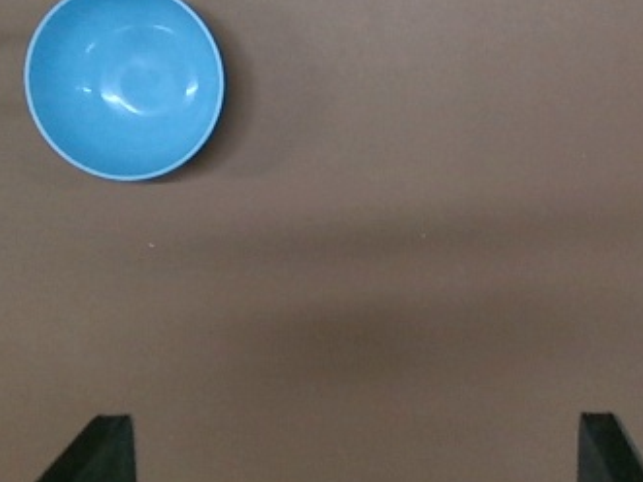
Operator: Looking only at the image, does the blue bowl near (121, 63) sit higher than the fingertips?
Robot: yes
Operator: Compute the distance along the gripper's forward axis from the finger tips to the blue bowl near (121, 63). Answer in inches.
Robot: roughly 15.2 in
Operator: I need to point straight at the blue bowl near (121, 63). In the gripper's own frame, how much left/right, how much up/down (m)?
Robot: left by 0.195 m and up by 0.088 m
